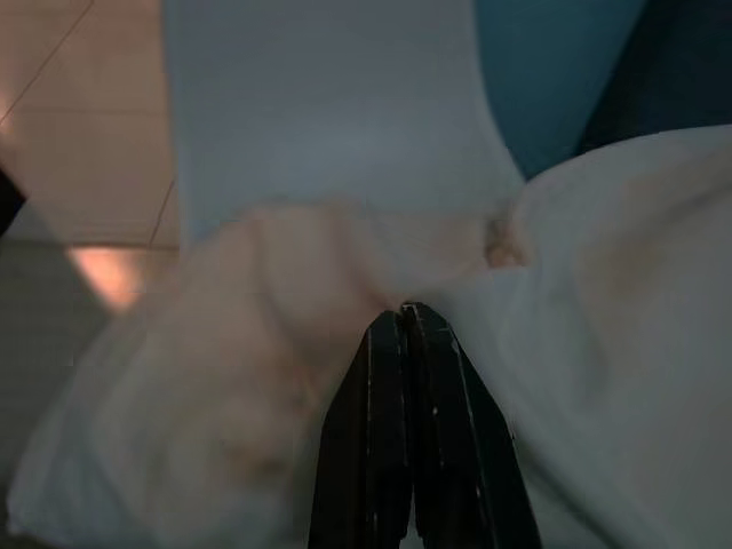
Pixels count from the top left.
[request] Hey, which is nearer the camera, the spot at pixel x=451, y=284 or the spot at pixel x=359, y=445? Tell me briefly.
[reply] The closer one is the spot at pixel x=359, y=445.
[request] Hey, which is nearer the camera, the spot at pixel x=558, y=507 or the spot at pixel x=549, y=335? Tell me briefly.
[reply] The closer one is the spot at pixel x=558, y=507.
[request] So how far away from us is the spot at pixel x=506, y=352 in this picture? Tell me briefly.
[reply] It's about 10.3 centimetres away.
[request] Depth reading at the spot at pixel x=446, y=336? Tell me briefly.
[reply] Estimated at 8.6 centimetres.
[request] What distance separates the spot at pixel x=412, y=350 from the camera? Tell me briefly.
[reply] It's roughly 8.5 centimetres from the lens.
